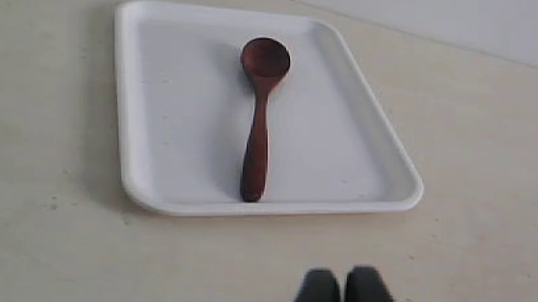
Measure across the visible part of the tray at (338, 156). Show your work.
Physical size ≈ 19.8 cm
Edges: (119, 108), (380, 108)
Apparent size = 380 − 119 = 261 px
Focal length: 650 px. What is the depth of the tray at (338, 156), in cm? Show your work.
Distance from the camera = focal length × physical size ÷ apparent size = 650 × 19.8 ÷ 261 = 49.3 cm
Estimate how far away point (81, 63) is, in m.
0.480
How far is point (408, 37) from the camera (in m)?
0.675
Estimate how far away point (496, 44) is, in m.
0.677
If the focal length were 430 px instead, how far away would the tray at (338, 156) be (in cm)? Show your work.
Distance from the camera = focal length × physical size ÷ apparent size = 430 × 19.8 ÷ 261 = 32.6 cm
